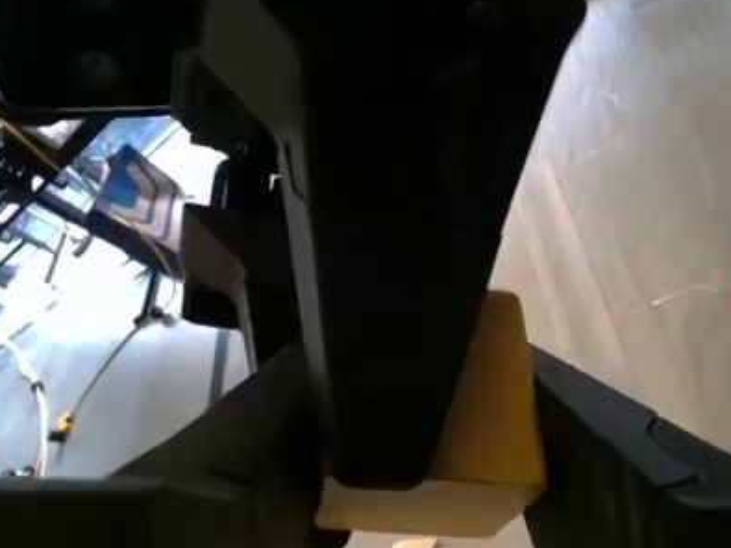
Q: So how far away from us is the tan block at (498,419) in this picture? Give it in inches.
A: around 3.3 in
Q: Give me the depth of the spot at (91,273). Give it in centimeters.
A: around 372.4 cm
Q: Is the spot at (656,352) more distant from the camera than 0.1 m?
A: yes
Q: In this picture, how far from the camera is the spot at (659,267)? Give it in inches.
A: around 12.8 in
